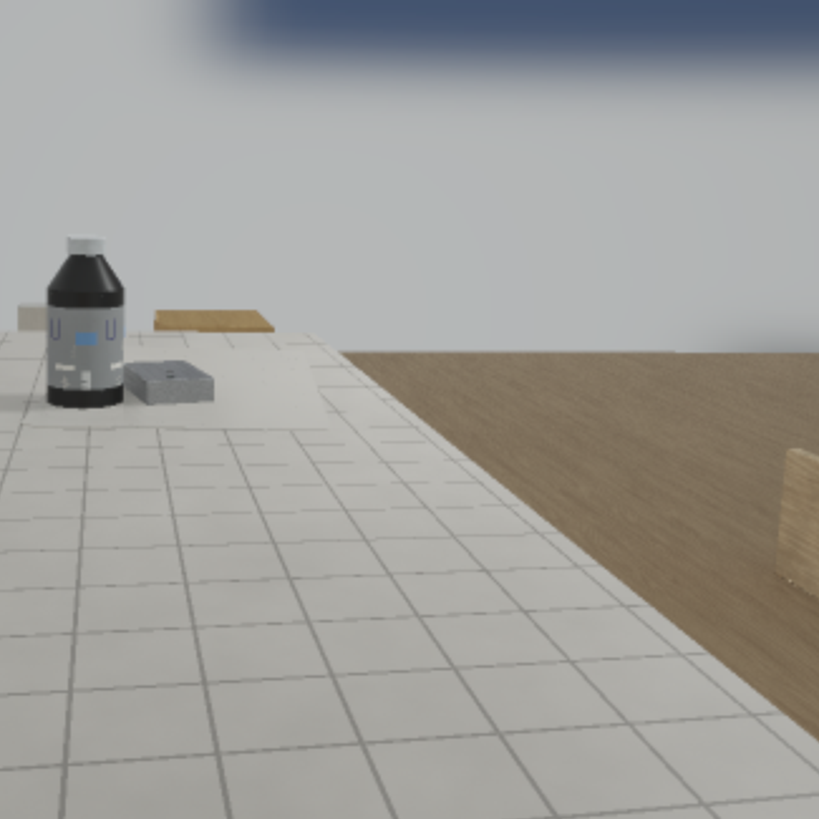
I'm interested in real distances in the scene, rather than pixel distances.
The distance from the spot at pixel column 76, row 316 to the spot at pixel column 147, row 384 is 3.1 inches.
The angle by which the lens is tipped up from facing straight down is 77 deg.
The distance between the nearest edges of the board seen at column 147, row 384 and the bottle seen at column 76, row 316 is 0.5 inches.
